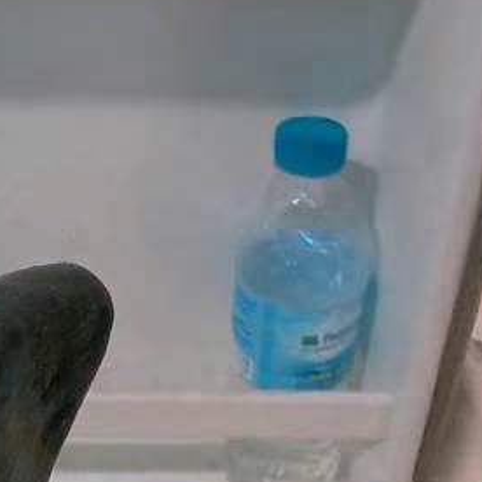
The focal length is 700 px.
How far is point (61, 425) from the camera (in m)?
0.09
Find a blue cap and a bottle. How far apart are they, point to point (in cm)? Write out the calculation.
Blue cap: at (309, 144), depth ≈ 28.0 cm
Bottle: at (309, 252), depth ≈ 30.0 cm
Offset in the image plane ≈ 4.3 cm
Depth offset = 30.0 − 28.0 = 2.0 cm
Distance = √(offset in the image plane² + depth offset²) = √(4.3² + 2.0²) = 4.7 cm
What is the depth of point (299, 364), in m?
0.32
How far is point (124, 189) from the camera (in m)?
0.33
